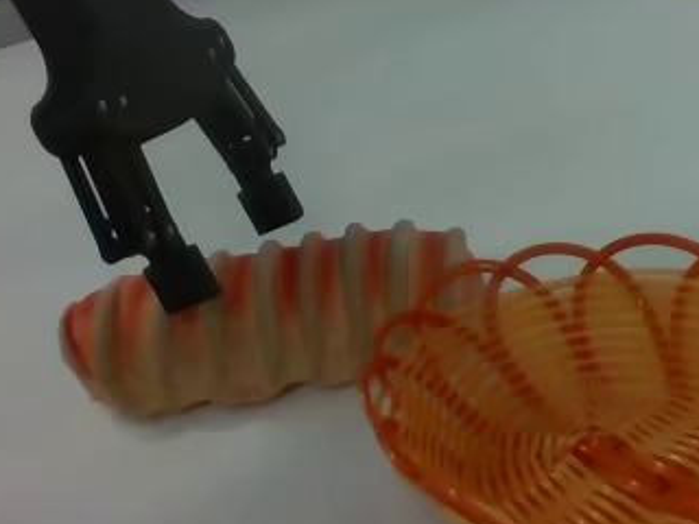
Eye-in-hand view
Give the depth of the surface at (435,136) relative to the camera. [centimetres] 62.8 centimetres
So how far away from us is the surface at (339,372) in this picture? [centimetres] 45.2 centimetres
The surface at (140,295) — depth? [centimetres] 45.5 centimetres
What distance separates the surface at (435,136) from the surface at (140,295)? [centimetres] 21.7 centimetres
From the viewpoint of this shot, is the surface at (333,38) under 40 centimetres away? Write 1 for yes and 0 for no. 0
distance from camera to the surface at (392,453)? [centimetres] 33.6 centimetres
